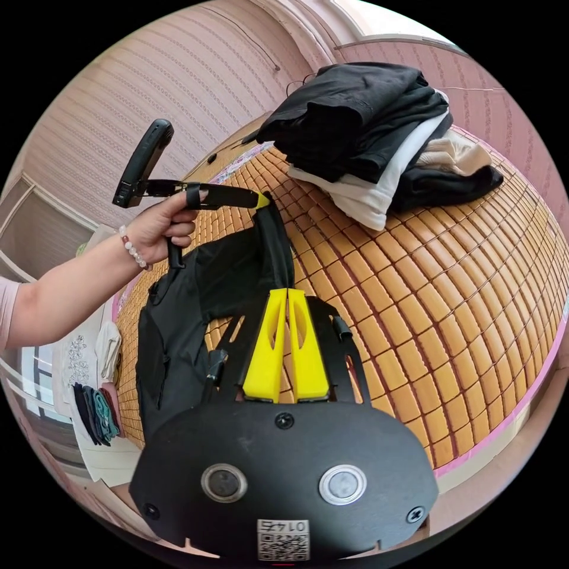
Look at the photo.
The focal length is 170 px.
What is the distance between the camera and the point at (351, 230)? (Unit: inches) 9.0
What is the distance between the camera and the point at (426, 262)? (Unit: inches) 6.5
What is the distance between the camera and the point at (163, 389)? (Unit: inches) 12.0
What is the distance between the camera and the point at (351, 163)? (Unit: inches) 6.5
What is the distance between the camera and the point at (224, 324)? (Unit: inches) 11.3
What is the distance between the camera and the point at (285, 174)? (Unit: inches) 14.5
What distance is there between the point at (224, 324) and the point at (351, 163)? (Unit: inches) 12.5
